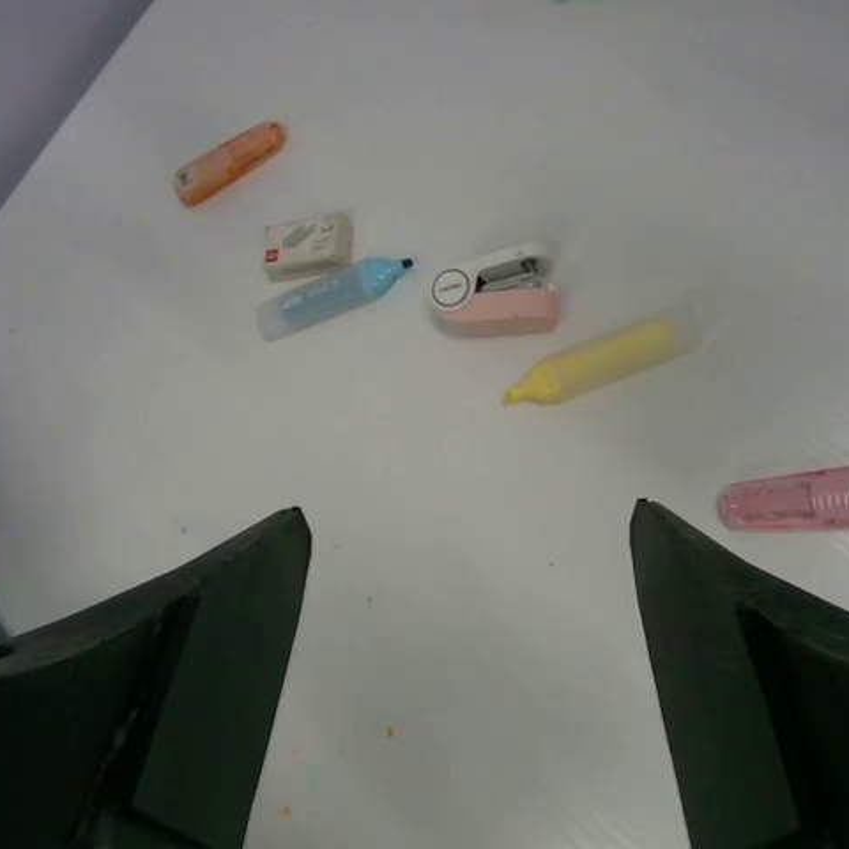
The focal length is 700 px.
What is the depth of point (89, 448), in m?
0.461
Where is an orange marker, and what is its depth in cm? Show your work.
Position in the image: (236, 158)
Endpoints: (178, 192), (284, 129)
Span in pixels = sqrt((284 - 178)^2 + (192 - 129)^2) = 123 px
Actual span ≈ 8.5 cm
Distance = focal length * actual span / span in pixels = 700 * 8.5 / 123 = 48.4 cm
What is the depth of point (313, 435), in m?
0.403
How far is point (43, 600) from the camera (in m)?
0.443
